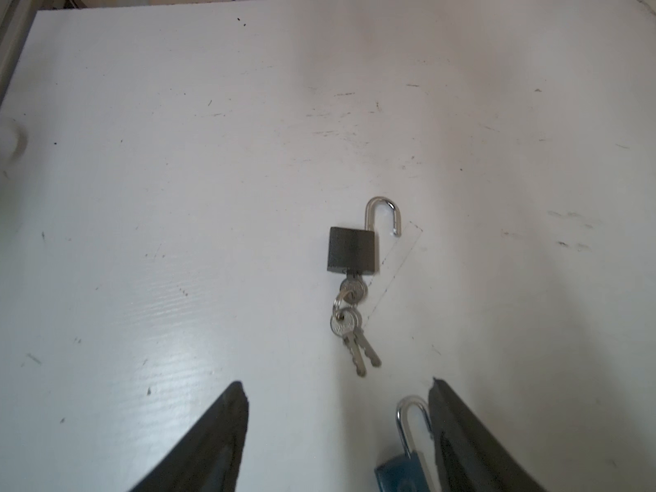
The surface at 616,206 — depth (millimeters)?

roughly 216 millimeters

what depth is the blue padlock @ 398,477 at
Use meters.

roughly 0.142 meters

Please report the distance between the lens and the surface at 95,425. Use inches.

roughly 6.2 inches

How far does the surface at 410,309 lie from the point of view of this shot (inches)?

roughly 7.2 inches

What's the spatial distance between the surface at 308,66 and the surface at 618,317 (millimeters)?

roughly 317 millimeters

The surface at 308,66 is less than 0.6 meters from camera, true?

yes

